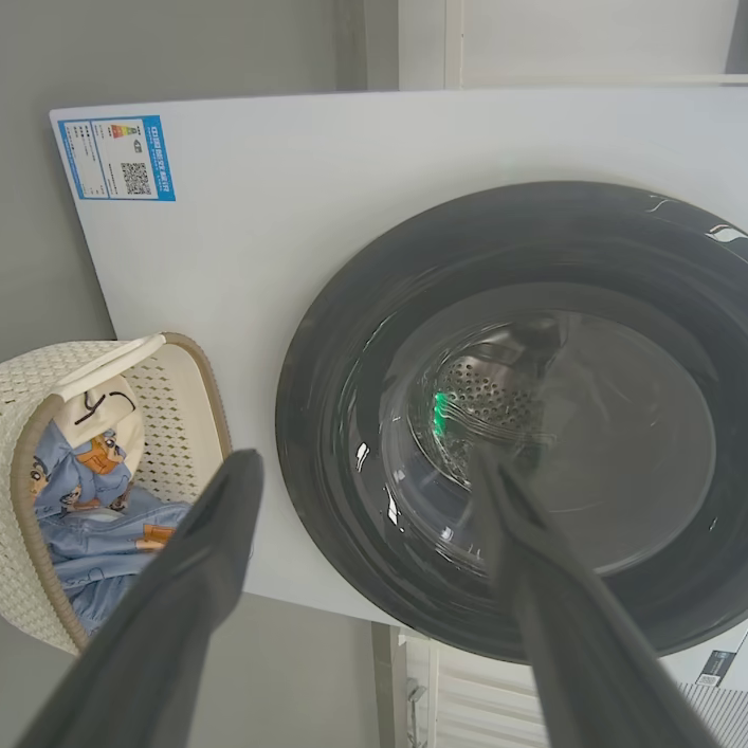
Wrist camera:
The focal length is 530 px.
With the gripper fingers opening to 10 cm, is the small blue label narrow enough to fit between them? Answer in JSON.
Answer: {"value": true}
With the gripper camera fixed, should the small blue label be shifted right or left to centre it horizontally? Answer in JSON.
Answer: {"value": "right"}
